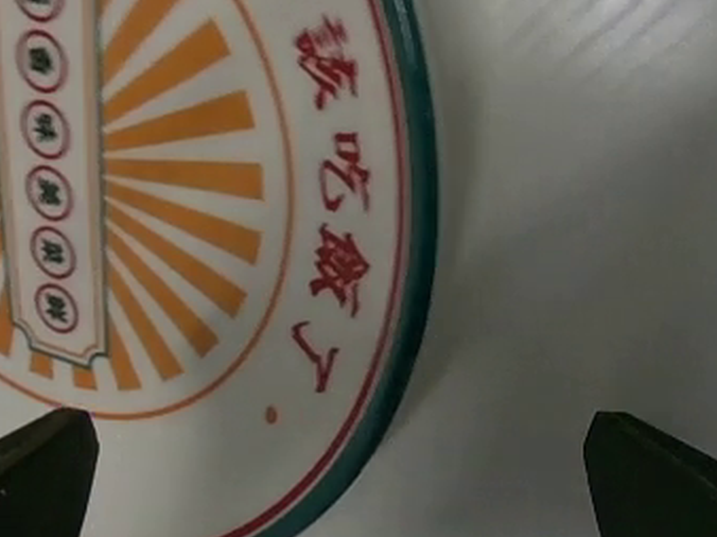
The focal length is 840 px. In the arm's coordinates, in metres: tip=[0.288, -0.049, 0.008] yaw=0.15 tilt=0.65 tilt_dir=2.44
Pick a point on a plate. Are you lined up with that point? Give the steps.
Plate: at (43, 94)
Spot straight below the gripper: (350, 415)
Gap right in the picture ≈ -0.076 m
Gap up in the picture ≈ 0.053 m
Picture right, in the arm's axes = (cos(yaw), sin(yaw)) = (cos(0.15), sin(0.15)) = (0.989, 0.149)
Picture up, in the arm's axes = (-sin(yaw), cos(yaw)) = (-0.149, 0.989)
Move = gap right × picture right + gap up × picture up = -0.076 × (0.989, 0.149) + 0.053 × (-0.149, 0.989) = (-0.083, 0.041) m
New position = tip + move = (0.288, -0.049) + (-0.083, 0.041) = (0.205, -0.008) m
Distance to move = √((-0.083)² + 0.041²) = 0.093 m
Lined up (within 0.02 m)? 0.093 ≥ 0.02, so no
